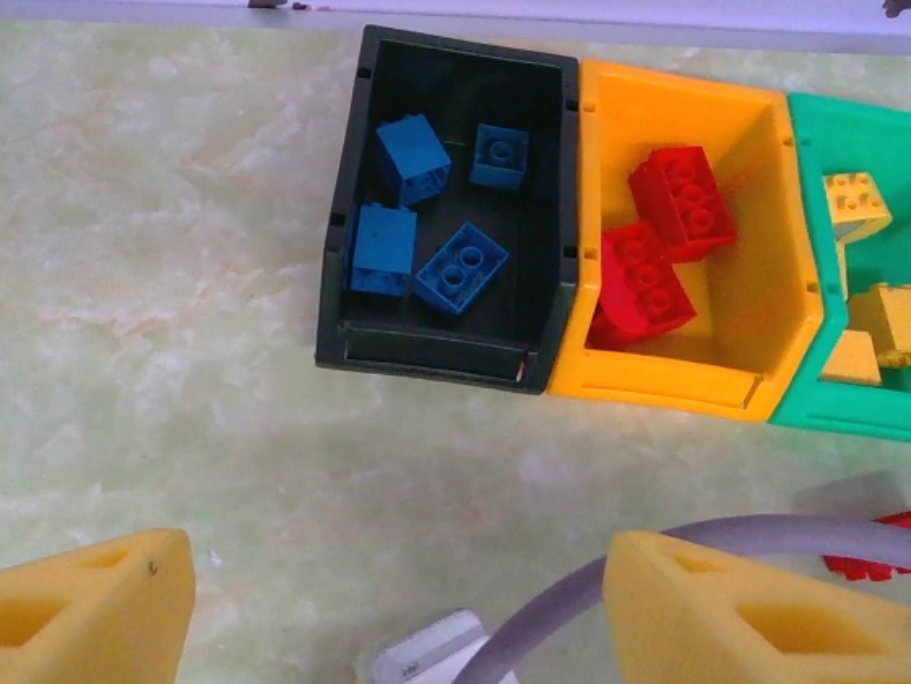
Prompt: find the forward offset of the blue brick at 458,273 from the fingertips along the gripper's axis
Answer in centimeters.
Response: 25.8

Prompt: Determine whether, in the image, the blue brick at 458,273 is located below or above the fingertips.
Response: above

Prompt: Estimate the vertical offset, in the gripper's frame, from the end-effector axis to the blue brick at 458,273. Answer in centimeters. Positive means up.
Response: -7.8

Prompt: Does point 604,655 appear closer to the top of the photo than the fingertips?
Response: no

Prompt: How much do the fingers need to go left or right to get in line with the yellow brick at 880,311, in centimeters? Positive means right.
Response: 27.6

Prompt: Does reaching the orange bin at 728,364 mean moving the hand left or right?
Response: right

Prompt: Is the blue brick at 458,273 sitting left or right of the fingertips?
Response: right

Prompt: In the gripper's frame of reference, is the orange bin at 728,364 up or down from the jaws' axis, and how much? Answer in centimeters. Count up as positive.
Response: -12.4

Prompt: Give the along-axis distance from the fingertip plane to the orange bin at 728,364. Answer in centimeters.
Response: 23.9

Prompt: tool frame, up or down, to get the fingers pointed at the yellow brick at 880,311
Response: down

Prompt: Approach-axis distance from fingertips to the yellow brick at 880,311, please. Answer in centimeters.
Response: 25.8

